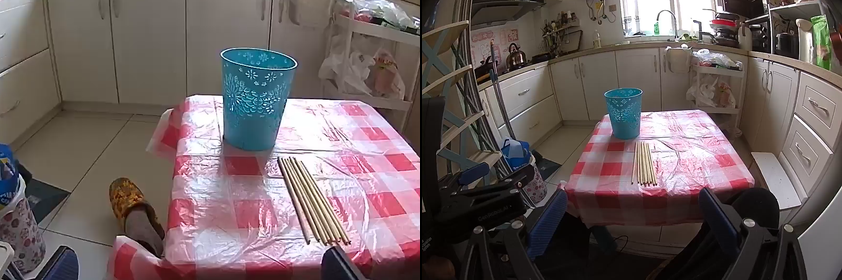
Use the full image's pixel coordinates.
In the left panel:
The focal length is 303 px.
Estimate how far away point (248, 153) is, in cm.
53.9
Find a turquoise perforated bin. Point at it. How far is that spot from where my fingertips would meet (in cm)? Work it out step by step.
Where the fingertips would meet: pixel (197, 242), depth ≈ 13.1 cm
Turquoise perforated bin: pixel (257, 99), depth ≈ 48.1 cm
Forward = object depth − fingertip depth = 48.1 − 13.1 = 35.0 cm
Right of the fingertips ≈ 9.8 cm
Down from the fingertips ≈ -14.0 cm
Distance = √(forward² + right² + down²) = √(35.0² + 9.8² + (-14.0)²) = 38.9 cm
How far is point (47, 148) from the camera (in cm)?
135.9
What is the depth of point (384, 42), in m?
0.905
